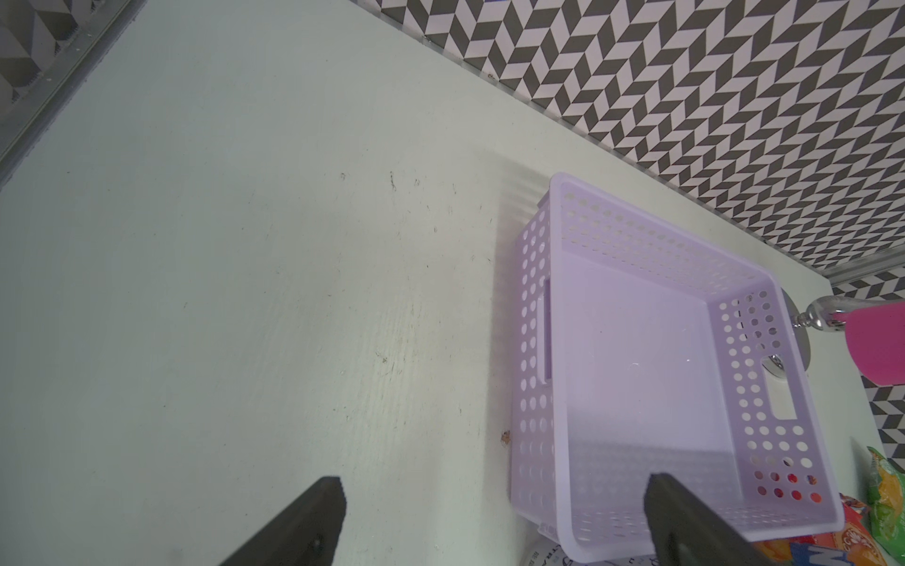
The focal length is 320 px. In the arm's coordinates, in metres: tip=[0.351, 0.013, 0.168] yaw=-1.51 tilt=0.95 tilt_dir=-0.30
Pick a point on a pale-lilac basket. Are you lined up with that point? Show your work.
Pale-lilac basket: at (533, 343)
Going straight down, the gripper lands at: (383, 459)
Offset right in the image ≈ 0.101 m
Offset up in the image ≈ 0.078 m
Image right, in the arm's axes = (cos(yaw), sin(yaw)) = (cos(-1.51), sin(-1.51)) = (0.061, -0.998)
Image up, in the arm's axes = (-sin(yaw), cos(yaw)) = (0.998, 0.061)
Move = offset right × image right + offset up × image up = 0.101 × (0.061, -0.998) + 0.078 × (0.998, 0.061) = (0.084, -0.096) m
Goal = tip + move = (0.351, 0.013) + (0.084, -0.096) = (0.435, -0.083) m
Length of the move = √(0.084² + (-0.096)²) = 0.128 m
Lined up (within 0.02 m)? 0.128 ≥ 0.02, so no
